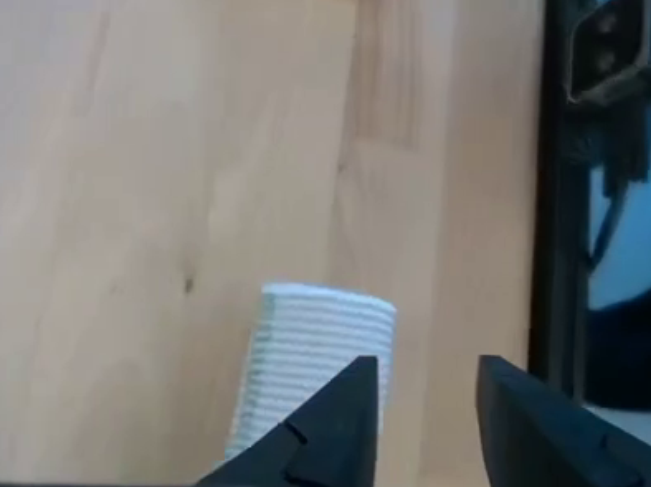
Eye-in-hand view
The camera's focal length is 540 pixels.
Question: What left-right shift would put the TCP in line with the black frame rail near x=565, y=233?
Answer: 3.2 inches to the right

Question: How far is the white ribbed roll near x=308, y=357 displaced sideways from the gripper fingers?
Answer: 1.0 inches to the left

